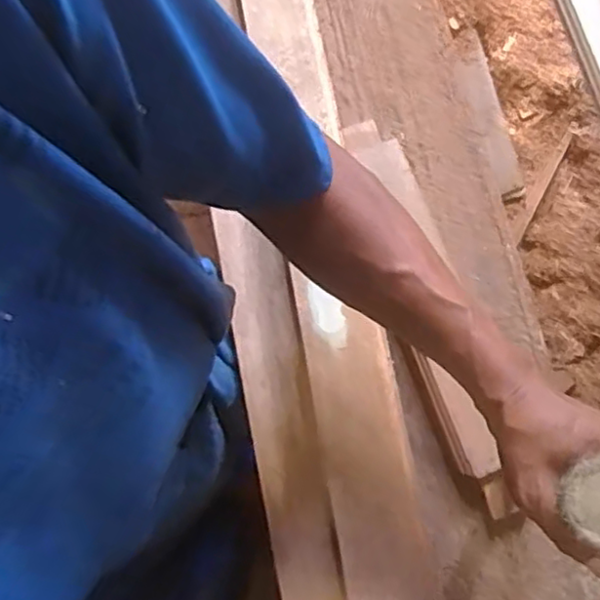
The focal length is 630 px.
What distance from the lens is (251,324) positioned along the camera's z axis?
613 millimetres

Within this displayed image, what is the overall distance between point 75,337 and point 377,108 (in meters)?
0.501

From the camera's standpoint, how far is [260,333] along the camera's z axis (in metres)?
0.611

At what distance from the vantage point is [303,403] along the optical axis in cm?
58.4

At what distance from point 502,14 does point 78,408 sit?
1.287 m

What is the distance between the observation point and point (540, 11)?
1.288 meters

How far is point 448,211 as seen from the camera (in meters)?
0.678

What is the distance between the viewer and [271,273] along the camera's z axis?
24.43 inches

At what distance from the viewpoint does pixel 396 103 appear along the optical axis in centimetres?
72.8

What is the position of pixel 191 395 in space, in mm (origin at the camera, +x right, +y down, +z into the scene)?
(-64, 63, 458)

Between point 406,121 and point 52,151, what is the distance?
51.4 cm

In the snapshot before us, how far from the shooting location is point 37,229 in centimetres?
29.7

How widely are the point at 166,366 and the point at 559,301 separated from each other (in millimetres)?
874

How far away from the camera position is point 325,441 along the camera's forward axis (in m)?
0.542

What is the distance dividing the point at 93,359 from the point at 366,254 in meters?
0.165

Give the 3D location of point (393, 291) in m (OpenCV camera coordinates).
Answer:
(0.065, -0.006, 0.415)

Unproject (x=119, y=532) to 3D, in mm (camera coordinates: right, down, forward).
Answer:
(-108, 151, 464)

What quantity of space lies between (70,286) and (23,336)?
28 millimetres
